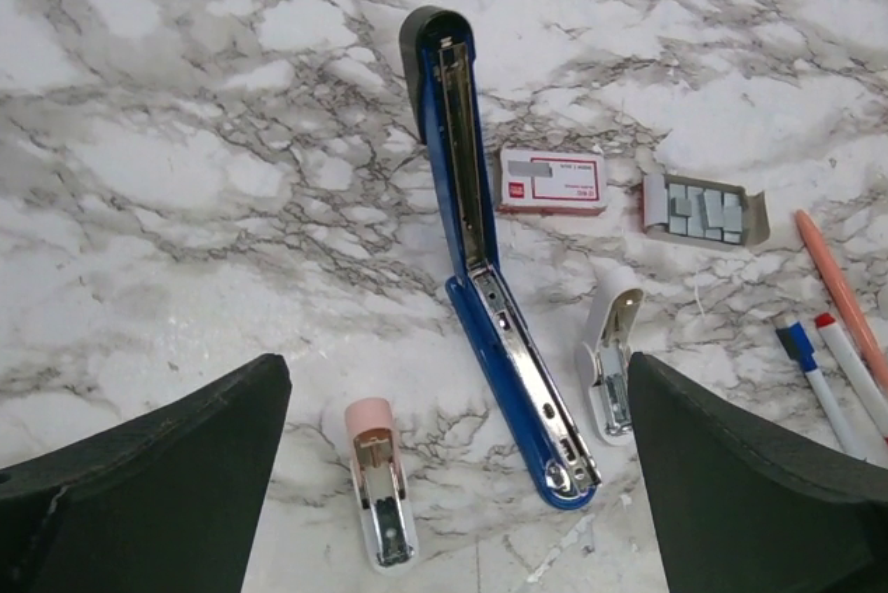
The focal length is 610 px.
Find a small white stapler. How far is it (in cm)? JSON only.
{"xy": [611, 359], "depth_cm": 35.6}
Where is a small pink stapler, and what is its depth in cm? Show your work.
Position in the image: (377, 487)
Edges: (355, 490), (403, 481)
Apparent span = √((403 - 355)² + (490 - 481)²) = 49 px
Real span ≈ 2.5 cm
Distance = focal length × real span / apparent span = 610 × 2.5 / 49 = 31.1 cm
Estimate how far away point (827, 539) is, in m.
0.065
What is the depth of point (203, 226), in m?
0.341
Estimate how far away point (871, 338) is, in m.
0.411
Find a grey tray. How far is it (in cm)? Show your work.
Position in the image: (706, 210)
Edges: (699, 245), (710, 181)
Apparent span = √((710 - 699)² + (245 - 181)²) = 65 px
Real span ≈ 4.5 cm
Distance = focal length × real span / apparent span = 610 × 4.5 / 65 = 42.2 cm
